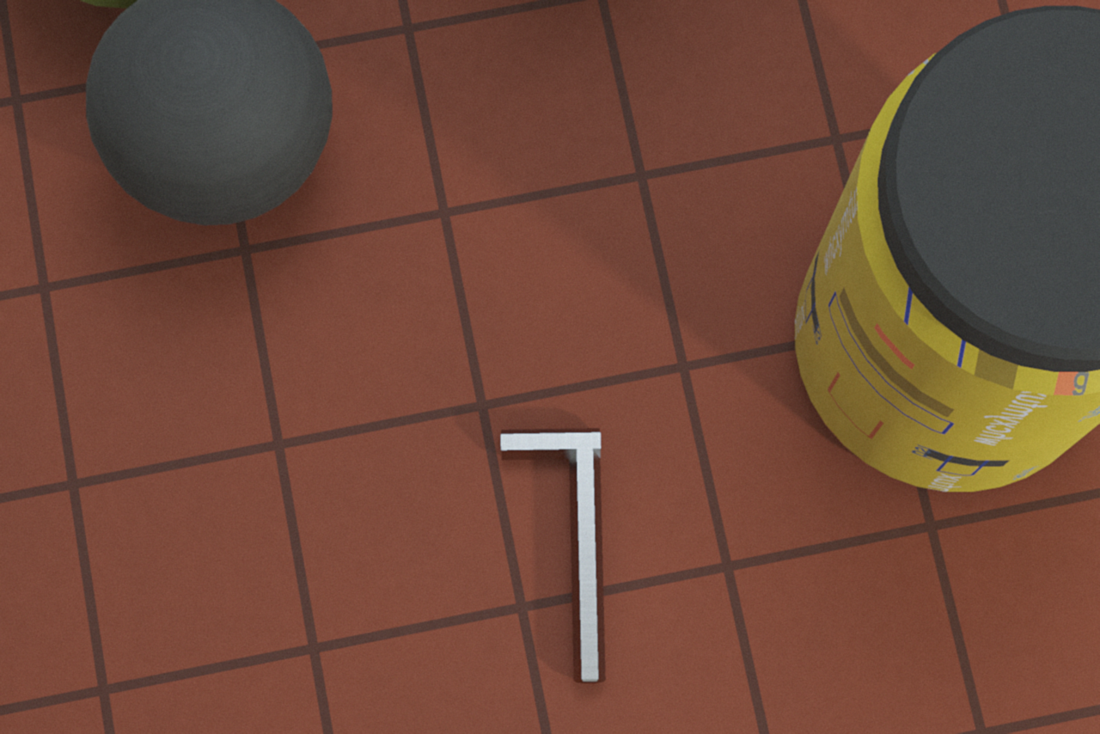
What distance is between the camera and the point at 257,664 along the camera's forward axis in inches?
22.45

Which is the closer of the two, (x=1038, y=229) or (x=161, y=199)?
(x=1038, y=229)

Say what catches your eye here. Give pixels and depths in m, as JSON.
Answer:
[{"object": "ball", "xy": [209, 107], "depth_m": 0.541}]

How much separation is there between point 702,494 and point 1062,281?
0.159 metres

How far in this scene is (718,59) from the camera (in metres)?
0.613

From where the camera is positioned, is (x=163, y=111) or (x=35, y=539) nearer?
(x=163, y=111)

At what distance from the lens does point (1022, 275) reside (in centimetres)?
44.9

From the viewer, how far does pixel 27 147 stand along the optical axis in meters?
0.605

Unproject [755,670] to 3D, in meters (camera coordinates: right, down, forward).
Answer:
(0.056, 0.083, 0.571)

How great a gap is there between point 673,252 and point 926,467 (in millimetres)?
99

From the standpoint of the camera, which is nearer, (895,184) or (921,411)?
(895,184)

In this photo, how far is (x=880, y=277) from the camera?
46.8cm

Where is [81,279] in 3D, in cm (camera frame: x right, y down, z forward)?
(-13.3, -2.5, 59.6)

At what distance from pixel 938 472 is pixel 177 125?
21.9 centimetres

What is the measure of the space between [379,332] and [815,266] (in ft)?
0.414

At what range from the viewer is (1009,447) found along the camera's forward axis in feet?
1.700

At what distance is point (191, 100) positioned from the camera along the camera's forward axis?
540 millimetres

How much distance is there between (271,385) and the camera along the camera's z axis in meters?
0.589
